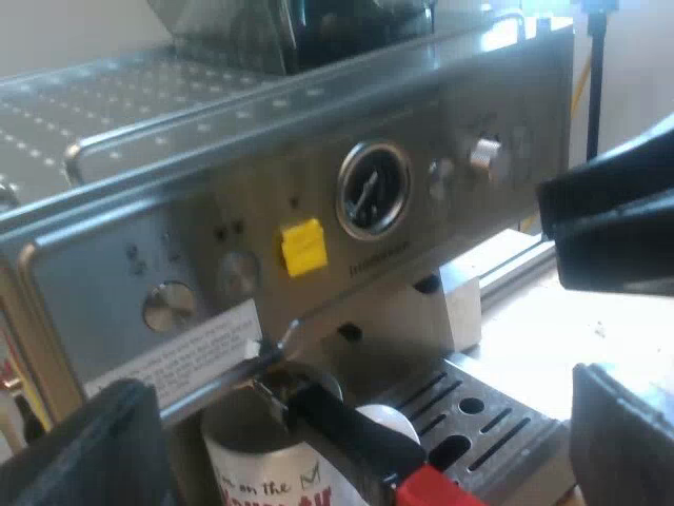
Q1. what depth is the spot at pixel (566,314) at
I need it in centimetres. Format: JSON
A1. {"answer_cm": 66.4}

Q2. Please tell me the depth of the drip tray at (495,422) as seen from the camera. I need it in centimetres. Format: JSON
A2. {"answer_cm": 45.9}

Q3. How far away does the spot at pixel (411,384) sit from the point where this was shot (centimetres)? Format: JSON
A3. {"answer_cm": 50.6}

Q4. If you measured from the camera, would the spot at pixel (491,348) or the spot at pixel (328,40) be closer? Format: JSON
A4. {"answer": "spot at pixel (328,40)"}

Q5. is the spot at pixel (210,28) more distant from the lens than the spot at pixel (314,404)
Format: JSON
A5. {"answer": true}

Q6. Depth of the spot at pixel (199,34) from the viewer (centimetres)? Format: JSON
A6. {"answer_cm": 37.7}

